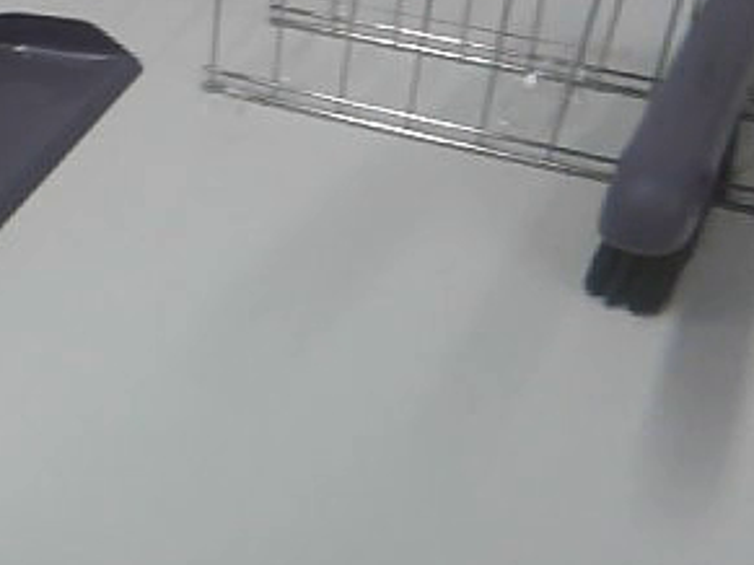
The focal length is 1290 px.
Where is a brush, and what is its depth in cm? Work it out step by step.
Location: (690, 97)
Edge pixels: (650, 93), (737, 134)
Size in pixels = √((737 - 650)² + (134 - 93)²) = 96 px
True size ≈ 3.5 cm
Depth = focal length × true size / size in pixels = 1290 × 3.5 / 96 = 47.0 cm
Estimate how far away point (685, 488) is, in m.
0.492
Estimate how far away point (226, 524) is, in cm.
48.4
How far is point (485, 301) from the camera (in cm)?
57.1
